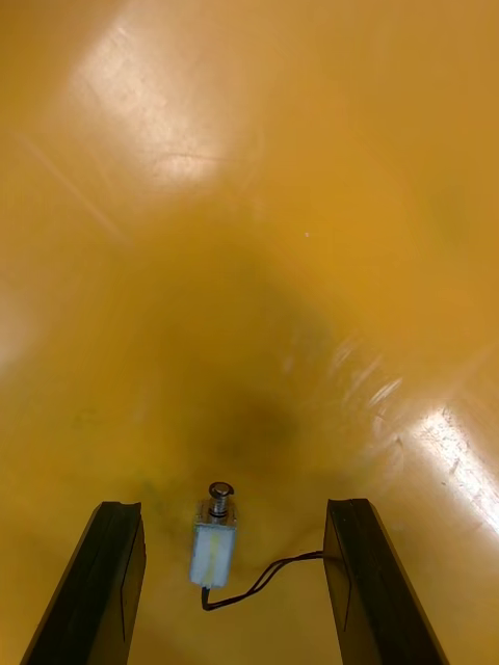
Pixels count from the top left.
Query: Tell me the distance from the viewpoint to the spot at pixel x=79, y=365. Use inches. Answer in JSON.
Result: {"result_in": 4.2}
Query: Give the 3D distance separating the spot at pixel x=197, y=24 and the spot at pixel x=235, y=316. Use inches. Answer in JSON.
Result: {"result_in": 2.7}
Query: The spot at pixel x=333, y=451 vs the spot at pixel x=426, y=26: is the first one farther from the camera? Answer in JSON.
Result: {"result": true}
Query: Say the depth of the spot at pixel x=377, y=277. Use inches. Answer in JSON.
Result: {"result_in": 4.2}
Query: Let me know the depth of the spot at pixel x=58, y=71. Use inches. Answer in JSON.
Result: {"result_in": 3.6}
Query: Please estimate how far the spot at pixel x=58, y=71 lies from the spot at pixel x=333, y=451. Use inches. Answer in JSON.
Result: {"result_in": 4.7}
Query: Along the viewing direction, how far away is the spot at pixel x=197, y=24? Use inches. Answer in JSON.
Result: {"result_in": 3.5}
